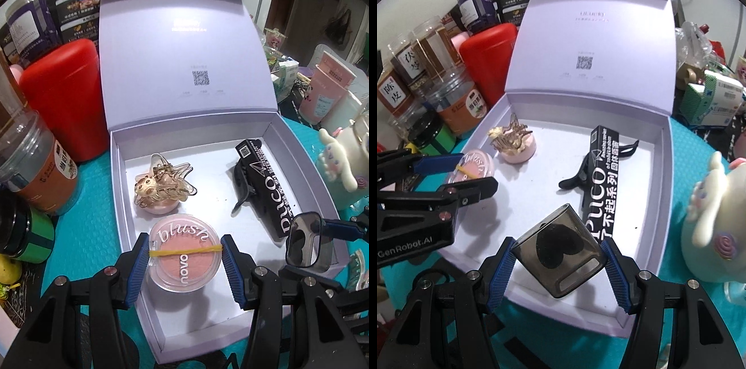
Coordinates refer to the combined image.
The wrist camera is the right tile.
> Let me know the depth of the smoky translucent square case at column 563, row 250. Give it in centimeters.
10.8 cm.
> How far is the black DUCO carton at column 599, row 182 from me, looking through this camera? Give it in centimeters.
15.9 cm.
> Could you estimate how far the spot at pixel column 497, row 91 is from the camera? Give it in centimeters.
24.9 cm.
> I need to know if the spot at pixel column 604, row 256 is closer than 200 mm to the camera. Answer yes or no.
Yes.
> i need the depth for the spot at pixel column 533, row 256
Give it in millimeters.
107 mm.
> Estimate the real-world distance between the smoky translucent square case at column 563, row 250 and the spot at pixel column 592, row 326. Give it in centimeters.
6.4 cm.
